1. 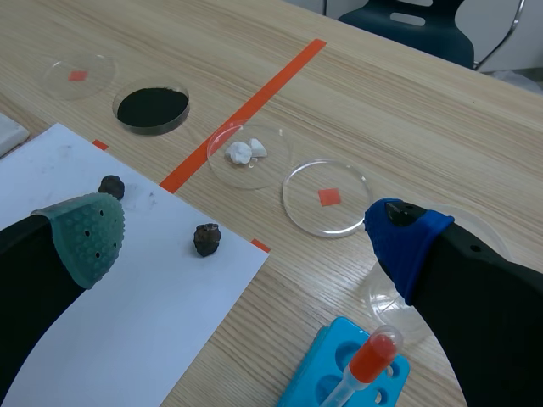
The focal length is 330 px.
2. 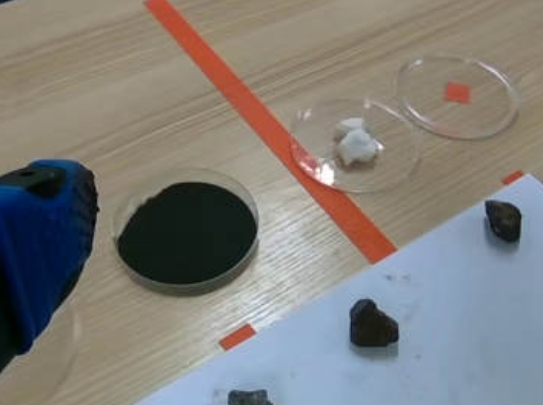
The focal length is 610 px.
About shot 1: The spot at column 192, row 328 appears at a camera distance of 10 inches.
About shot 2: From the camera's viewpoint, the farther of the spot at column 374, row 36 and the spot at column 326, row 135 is the spot at column 374, row 36.
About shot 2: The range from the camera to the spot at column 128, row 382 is 12 inches.
